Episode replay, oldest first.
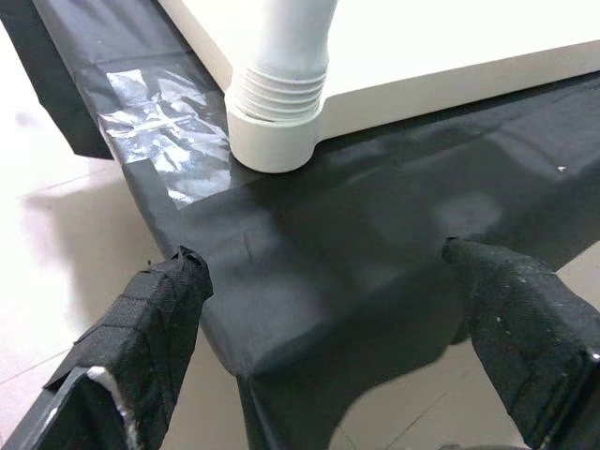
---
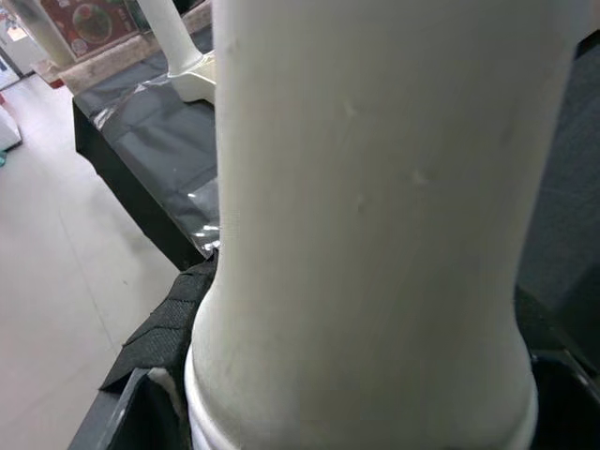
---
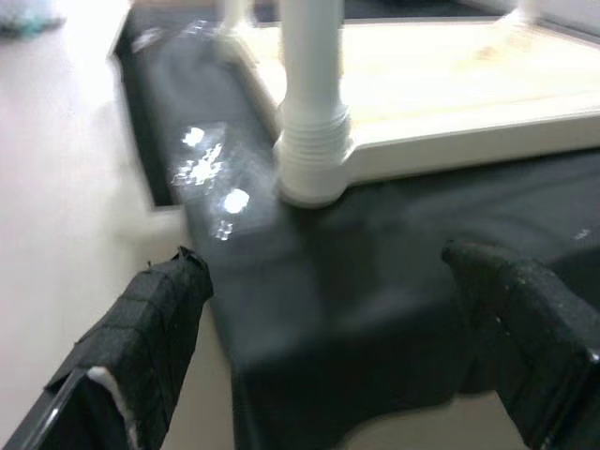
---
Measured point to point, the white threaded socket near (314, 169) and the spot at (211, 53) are 11.9in apart.
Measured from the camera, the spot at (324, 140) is 8.9in away.
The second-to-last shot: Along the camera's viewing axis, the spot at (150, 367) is 2.5in out.
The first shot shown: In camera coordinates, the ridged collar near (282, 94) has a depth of 8.1in.
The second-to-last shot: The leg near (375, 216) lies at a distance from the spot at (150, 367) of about 1.8in.
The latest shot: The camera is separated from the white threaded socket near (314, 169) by 9.3in.
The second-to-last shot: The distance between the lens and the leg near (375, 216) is 2.1in.
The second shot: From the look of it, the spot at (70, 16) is 37.9in from the camera.
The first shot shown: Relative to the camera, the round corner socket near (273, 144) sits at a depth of 8.9in.
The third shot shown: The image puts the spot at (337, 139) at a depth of 9.0in.
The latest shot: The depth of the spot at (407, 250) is 8.9in.
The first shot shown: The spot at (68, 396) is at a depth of 2.3in.
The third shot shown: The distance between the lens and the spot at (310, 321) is 7.5in.
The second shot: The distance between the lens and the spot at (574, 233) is 6.9in.
